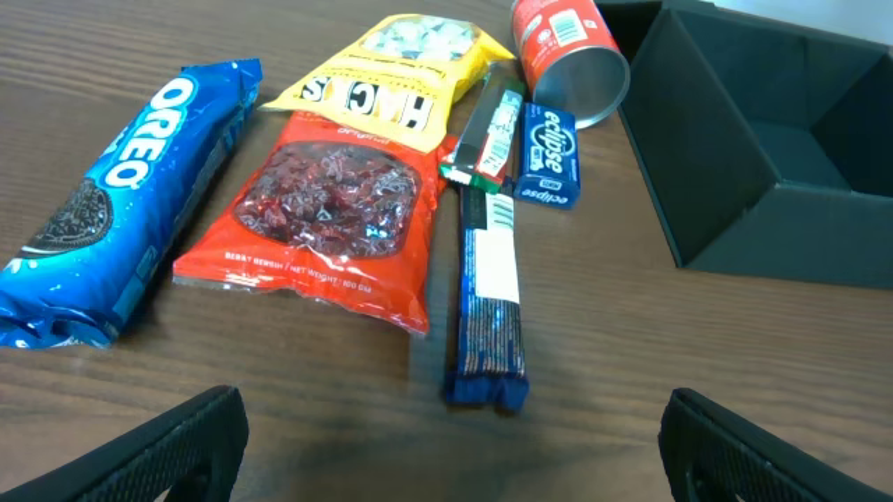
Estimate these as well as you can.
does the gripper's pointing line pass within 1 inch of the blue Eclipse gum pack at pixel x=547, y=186 No.
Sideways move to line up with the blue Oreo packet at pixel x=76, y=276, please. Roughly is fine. Looks like 5 inches left.
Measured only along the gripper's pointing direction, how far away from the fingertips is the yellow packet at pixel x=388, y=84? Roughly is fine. Looks like 9 inches.
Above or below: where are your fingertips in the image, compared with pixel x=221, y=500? In the image, the fingertips are above pixel x=221, y=500.
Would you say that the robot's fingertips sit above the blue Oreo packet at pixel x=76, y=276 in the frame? No.
